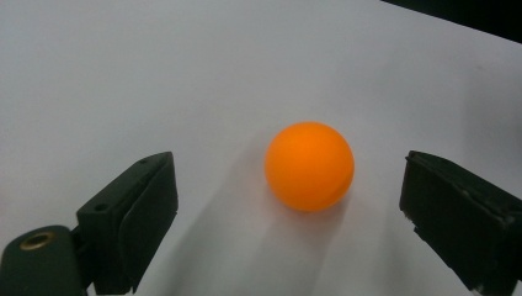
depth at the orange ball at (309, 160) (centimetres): 10.5
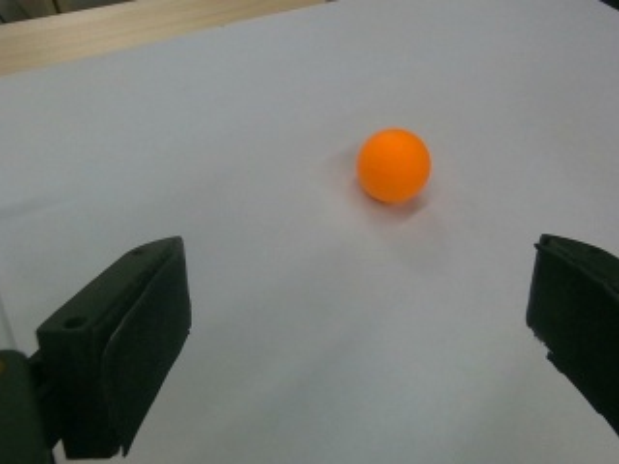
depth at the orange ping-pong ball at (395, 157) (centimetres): 21.5
